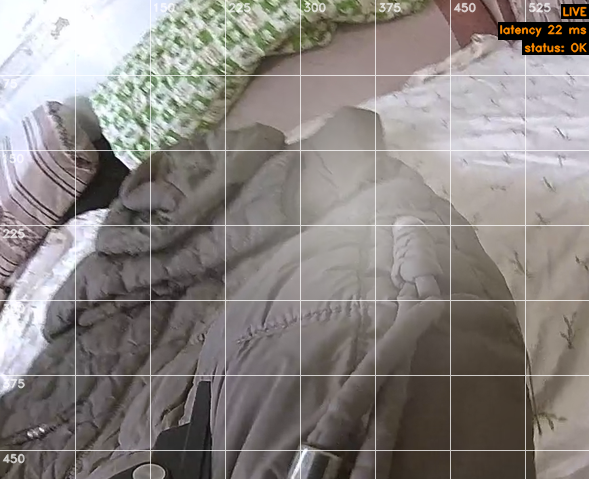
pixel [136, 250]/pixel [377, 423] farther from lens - Pixel [136, 250].
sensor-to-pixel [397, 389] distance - 72 mm.
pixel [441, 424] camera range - 71 mm.
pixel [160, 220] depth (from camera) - 458 mm.
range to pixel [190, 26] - 672 mm.
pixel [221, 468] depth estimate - 74 mm.
